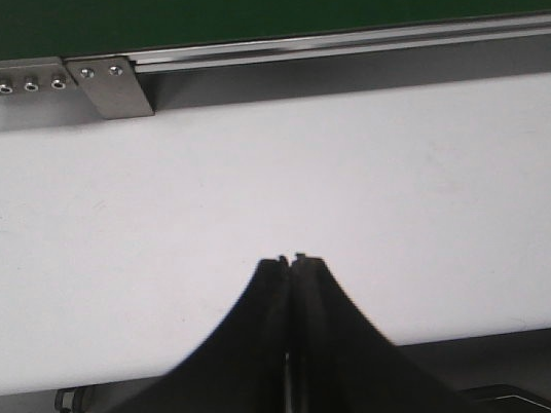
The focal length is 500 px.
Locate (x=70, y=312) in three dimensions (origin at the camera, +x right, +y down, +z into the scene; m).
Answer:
(-0.121, 0.062, 0.307)

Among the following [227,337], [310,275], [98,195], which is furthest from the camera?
[98,195]

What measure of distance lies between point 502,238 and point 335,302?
0.851ft

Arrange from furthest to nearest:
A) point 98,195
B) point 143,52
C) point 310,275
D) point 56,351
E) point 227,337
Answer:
1. point 98,195
2. point 56,351
3. point 143,52
4. point 310,275
5. point 227,337

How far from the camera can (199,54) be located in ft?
0.936

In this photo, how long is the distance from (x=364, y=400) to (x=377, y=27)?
0.258m

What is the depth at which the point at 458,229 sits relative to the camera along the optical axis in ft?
1.052

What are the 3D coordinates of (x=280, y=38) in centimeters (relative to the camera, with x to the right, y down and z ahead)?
(0.3, -9.5, 28.2)

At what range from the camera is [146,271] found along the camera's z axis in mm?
314

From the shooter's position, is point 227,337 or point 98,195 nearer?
point 227,337

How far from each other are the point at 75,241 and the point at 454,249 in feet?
0.776

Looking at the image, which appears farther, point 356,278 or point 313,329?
point 356,278

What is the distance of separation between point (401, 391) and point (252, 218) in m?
0.260

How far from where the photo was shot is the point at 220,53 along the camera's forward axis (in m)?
0.287

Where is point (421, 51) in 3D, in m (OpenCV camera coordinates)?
(0.107, -0.113, 0.360)

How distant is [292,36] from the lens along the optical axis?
282 millimetres

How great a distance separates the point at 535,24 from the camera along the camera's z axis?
0.293m

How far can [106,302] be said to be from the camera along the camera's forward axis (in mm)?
309

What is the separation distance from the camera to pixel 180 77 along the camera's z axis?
0.353 m

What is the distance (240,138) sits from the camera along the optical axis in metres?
0.339

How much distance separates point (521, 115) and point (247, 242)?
208mm

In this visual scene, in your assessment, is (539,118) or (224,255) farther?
(539,118)
